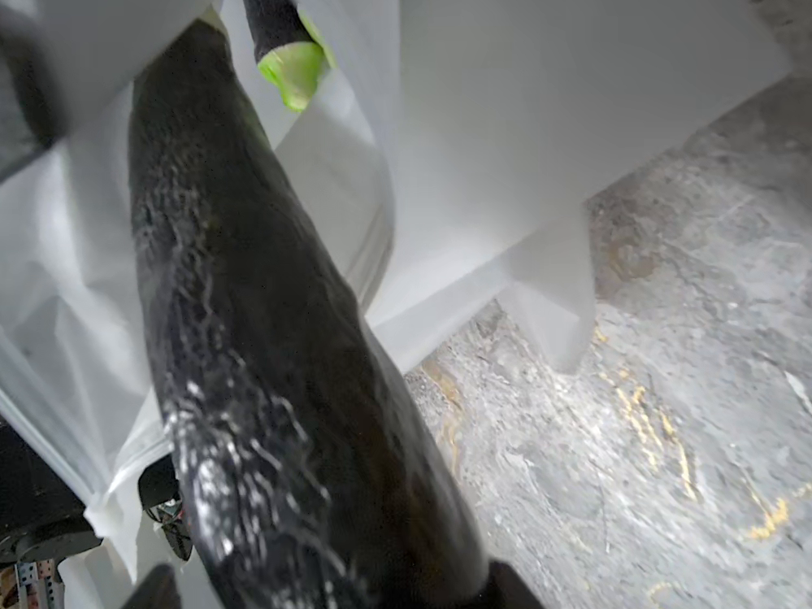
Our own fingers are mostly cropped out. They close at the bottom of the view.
**Question:** What's the offset between my fingertips and the dark purple eggplant at (x=333, y=528), per axis of my own frame?
[a] left by 0 cm, down by 3 cm, back by 1 cm
[b] left by 0 cm, up by 3 cm, back by 1 cm
**Answer:** b

